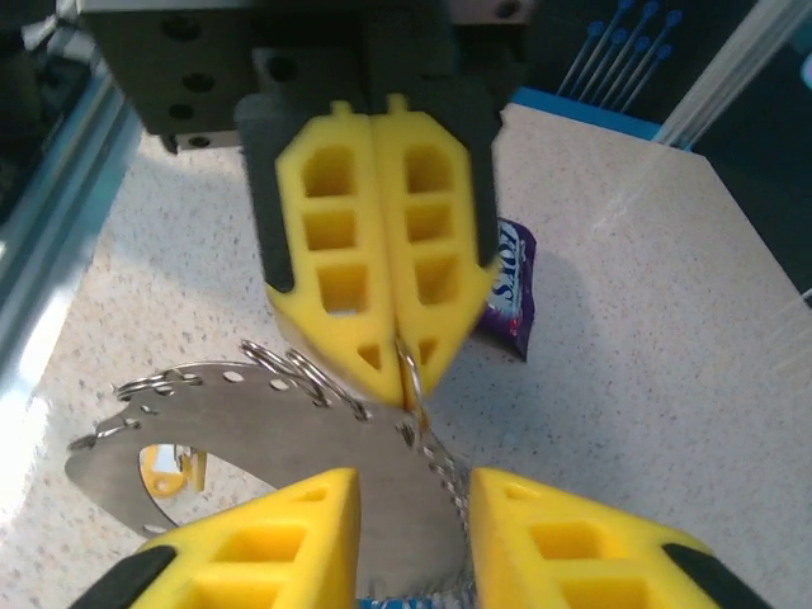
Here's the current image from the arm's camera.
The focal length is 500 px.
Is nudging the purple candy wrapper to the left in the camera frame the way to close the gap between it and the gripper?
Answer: yes
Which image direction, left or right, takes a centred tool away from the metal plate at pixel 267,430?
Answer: right
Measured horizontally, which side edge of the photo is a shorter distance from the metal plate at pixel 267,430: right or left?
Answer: left
